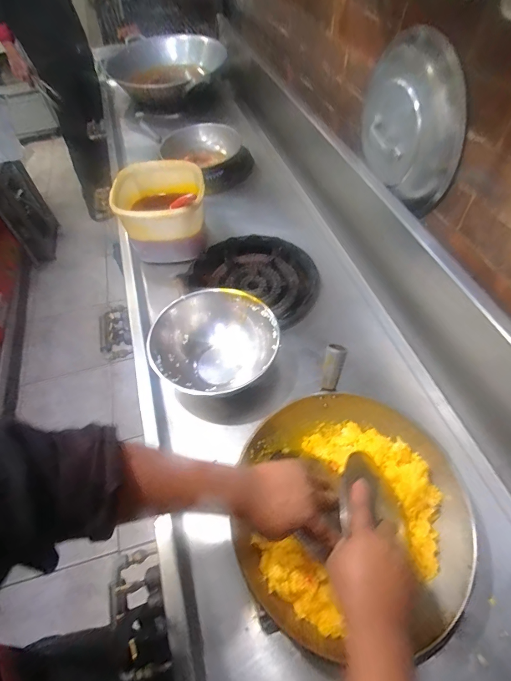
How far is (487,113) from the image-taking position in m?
0.548

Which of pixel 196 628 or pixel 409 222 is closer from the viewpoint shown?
pixel 196 628

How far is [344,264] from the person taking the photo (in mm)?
955

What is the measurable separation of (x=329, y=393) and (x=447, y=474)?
8.38 inches

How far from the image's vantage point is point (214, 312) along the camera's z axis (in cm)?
76.4

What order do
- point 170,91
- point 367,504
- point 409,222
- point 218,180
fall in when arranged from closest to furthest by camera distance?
point 367,504
point 409,222
point 218,180
point 170,91

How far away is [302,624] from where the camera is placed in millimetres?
450

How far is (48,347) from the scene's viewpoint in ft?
5.617

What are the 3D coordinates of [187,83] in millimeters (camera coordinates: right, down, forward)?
(-260, -981, 1333)

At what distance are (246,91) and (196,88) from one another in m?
0.208

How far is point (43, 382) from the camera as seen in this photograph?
1.651 m

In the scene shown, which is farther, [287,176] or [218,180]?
[218,180]

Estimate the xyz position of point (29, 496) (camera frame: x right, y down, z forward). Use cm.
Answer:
(-17.9, 12.4, 27.7)

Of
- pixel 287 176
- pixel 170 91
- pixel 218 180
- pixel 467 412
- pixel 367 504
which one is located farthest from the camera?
pixel 170 91

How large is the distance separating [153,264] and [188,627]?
770mm

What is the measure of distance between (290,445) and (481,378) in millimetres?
417

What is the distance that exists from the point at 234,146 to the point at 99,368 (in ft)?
3.767

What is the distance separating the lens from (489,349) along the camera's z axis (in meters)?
0.683

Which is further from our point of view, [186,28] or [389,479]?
[186,28]

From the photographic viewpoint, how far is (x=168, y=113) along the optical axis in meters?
1.425

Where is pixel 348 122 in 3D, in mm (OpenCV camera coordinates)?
(250, -587, 941)

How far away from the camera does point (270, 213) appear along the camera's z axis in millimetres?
1054

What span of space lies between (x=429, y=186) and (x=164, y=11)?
175.3 cm
